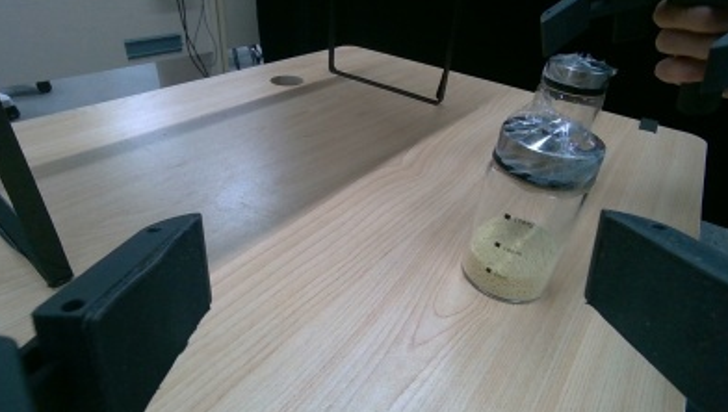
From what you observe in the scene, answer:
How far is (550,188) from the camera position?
23.5 cm

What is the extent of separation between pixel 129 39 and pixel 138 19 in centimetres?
8.0

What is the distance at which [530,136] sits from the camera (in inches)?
9.42

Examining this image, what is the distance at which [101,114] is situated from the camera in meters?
0.492

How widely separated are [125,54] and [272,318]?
61.14 inches

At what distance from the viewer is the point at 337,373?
0.231 metres

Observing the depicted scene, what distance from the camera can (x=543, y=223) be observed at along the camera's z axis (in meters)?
0.249

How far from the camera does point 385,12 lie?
1389 mm

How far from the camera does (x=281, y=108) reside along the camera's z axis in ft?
1.780

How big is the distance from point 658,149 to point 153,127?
0.632m

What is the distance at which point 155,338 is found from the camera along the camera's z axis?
69 mm

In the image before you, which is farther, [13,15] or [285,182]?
[13,15]

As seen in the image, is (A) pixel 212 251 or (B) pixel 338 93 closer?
(A) pixel 212 251

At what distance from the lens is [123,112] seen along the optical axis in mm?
500

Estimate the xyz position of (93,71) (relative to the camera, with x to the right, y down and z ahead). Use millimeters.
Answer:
(-948, -472, 1381)

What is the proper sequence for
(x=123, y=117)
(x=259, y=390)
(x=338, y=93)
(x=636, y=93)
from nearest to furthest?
(x=259, y=390), (x=123, y=117), (x=338, y=93), (x=636, y=93)

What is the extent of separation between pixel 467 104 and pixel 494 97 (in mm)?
70

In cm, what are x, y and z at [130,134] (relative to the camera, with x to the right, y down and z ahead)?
(-26.7, -8.2, 45.3)

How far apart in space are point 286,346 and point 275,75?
0.519 metres

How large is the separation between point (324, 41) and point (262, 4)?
257 mm

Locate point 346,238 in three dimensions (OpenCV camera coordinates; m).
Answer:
(-0.015, 0.027, 0.332)

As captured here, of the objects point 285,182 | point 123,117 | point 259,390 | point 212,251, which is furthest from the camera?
point 123,117

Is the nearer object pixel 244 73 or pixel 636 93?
pixel 244 73
